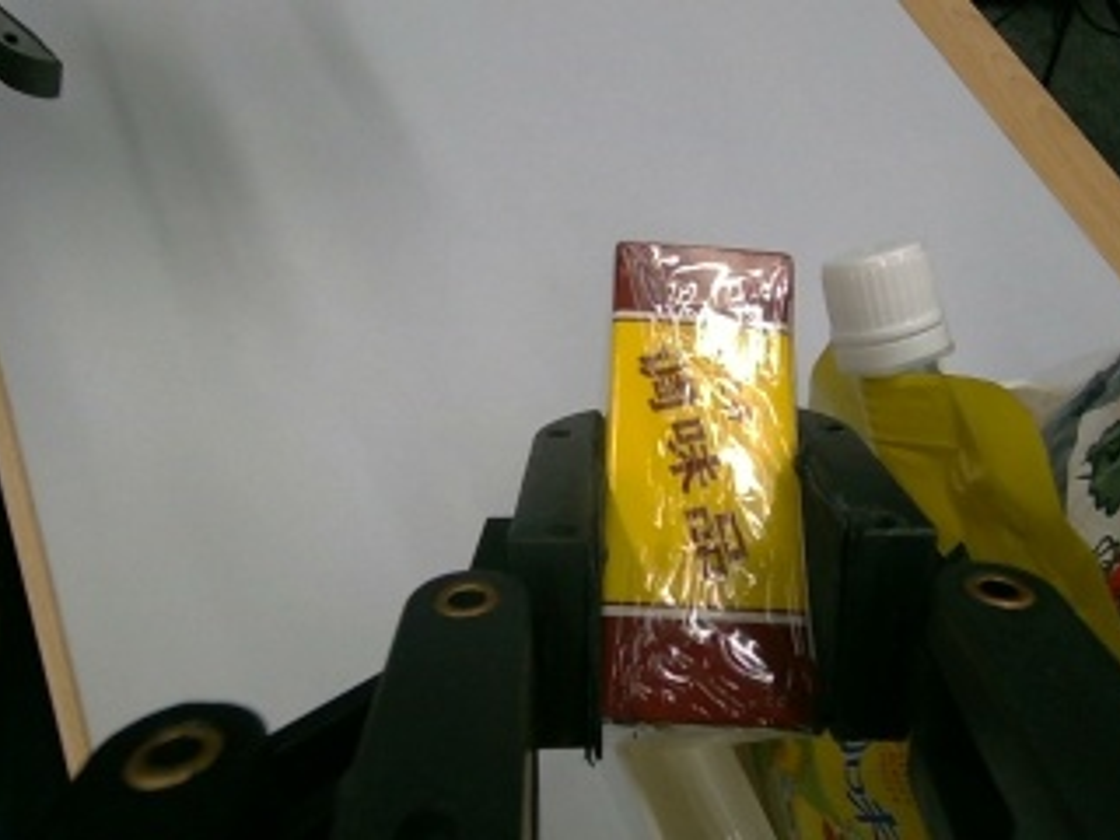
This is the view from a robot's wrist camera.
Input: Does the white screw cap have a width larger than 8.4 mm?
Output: yes
